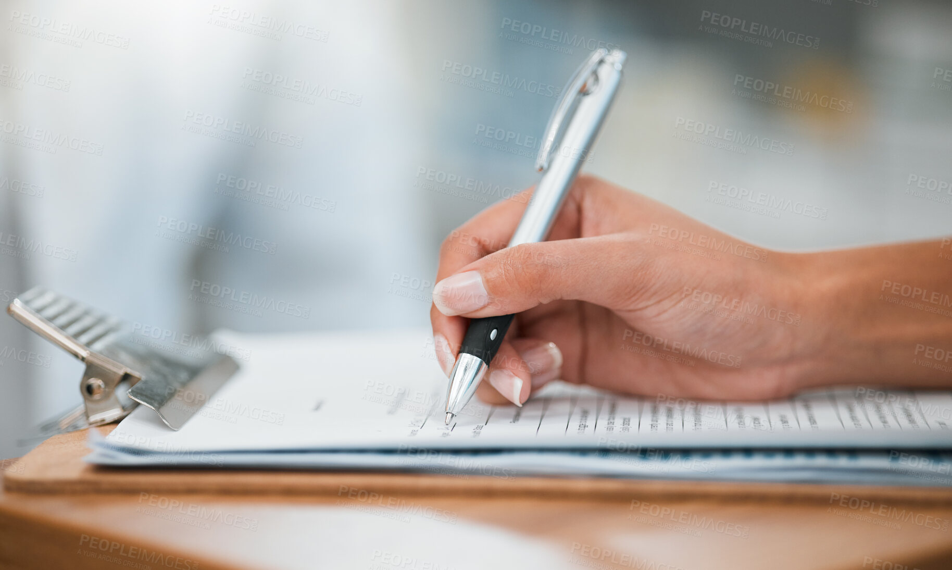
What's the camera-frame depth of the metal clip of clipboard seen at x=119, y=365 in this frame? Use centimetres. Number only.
23.9

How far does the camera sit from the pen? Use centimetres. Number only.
27.4

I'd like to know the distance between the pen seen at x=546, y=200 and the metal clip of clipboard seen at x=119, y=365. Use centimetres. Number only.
13.8

